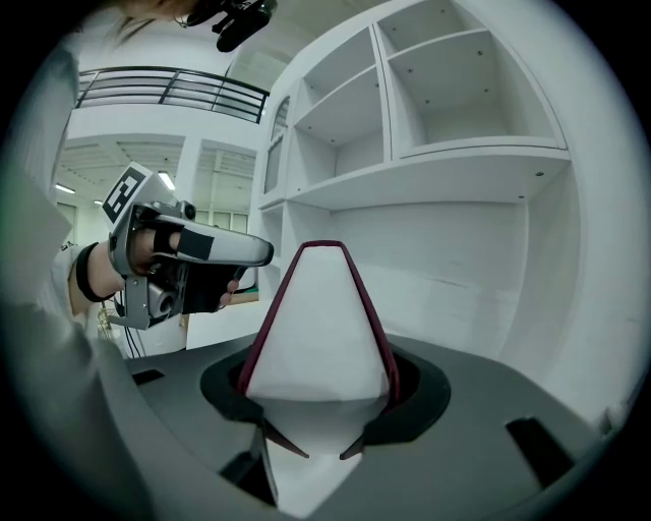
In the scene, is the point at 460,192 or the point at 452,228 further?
the point at 452,228

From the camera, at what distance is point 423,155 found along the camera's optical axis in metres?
0.20

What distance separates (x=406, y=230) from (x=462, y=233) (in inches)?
6.52

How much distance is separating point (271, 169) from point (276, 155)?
0.236 ft

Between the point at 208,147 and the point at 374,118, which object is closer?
the point at 374,118

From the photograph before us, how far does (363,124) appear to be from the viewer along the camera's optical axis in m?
0.47

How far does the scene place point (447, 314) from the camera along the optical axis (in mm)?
361

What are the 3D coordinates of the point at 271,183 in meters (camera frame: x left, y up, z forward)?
(0.247, 0.340, 0.640)

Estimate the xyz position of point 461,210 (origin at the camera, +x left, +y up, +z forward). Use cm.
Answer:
(-36.7, 13.1, 32.8)

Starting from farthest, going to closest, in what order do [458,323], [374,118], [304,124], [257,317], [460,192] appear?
1. [257,317]
2. [304,124]
3. [374,118]
4. [458,323]
5. [460,192]

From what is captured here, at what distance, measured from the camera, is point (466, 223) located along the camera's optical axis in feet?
1.05

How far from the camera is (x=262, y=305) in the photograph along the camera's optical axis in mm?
754

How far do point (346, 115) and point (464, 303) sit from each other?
0.71 metres

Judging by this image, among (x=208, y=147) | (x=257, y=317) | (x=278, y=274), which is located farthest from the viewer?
(x=208, y=147)

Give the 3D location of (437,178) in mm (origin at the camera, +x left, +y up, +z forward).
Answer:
(-219, 156, 242)

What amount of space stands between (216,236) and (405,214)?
501 mm

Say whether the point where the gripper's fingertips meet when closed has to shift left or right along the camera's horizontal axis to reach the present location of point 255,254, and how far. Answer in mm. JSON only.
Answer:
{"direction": "left", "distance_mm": 54}

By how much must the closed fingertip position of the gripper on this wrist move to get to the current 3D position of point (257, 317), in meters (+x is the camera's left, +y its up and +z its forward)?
(0.294, -0.212, 0.524)

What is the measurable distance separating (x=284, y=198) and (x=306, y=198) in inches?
3.48

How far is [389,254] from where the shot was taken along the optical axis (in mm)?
501

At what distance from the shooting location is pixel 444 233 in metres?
0.37

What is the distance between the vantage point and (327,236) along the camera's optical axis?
2.269 feet

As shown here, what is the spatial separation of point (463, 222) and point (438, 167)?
22.4 centimetres

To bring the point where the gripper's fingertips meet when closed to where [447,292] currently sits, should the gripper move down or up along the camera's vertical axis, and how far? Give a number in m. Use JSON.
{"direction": "down", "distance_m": 0.043}

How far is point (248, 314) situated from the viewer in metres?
0.64

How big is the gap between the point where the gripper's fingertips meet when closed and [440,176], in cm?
33.0

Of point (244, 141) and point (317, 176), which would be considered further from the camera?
point (244, 141)
